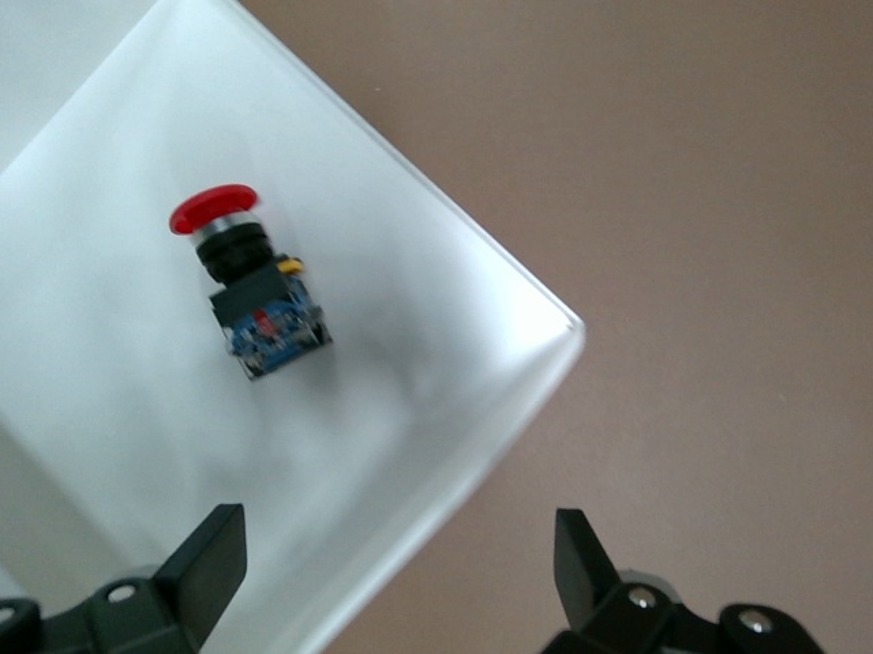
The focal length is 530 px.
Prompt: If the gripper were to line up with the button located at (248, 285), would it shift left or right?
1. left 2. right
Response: 1.

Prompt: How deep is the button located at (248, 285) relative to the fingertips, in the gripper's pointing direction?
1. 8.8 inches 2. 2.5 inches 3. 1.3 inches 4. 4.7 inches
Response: 2.

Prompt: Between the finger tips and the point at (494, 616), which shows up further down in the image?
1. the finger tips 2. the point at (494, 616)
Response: 2.

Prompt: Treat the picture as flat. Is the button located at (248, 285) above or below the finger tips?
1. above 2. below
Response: 1.

